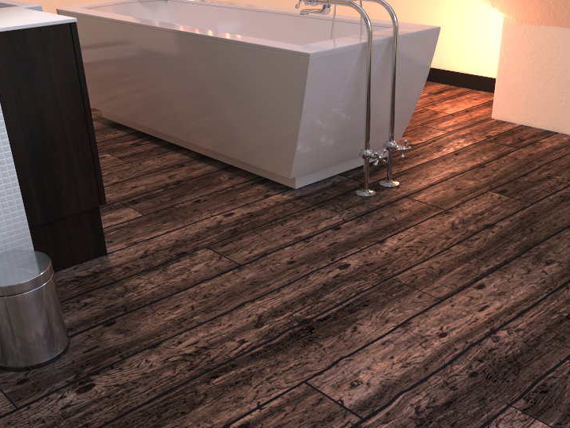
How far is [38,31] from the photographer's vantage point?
2133mm

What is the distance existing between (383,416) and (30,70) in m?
1.45

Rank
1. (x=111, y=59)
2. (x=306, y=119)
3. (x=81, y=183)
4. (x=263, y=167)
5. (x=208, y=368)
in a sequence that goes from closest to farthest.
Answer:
1. (x=208, y=368)
2. (x=81, y=183)
3. (x=306, y=119)
4. (x=263, y=167)
5. (x=111, y=59)

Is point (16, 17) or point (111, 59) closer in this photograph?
point (16, 17)

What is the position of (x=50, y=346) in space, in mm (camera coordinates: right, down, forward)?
(-658, 370, 1960)

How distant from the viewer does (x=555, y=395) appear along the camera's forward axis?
1800 mm

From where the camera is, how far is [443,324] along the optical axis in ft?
6.91

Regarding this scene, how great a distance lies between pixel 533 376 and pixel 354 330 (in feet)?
1.68

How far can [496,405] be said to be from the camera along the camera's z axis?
177 centimetres

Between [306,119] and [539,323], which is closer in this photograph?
[539,323]

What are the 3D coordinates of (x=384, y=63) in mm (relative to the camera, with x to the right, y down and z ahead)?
(418, -630, 2939)

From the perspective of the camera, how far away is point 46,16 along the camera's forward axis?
2.26 meters

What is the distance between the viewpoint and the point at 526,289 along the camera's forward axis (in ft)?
7.47

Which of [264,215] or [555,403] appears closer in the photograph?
[555,403]

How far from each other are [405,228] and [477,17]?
2.40 m

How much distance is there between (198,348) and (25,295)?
50 centimetres

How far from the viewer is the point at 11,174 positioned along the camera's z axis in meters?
1.96

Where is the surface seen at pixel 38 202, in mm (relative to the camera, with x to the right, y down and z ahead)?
(-817, -39, 2315)

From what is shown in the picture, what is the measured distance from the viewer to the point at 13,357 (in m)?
1.93

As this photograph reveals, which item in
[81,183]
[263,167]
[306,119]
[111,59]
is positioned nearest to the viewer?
[81,183]

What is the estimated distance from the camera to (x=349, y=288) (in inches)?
91.2

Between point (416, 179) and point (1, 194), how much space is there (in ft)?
6.13

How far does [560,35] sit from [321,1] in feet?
4.84
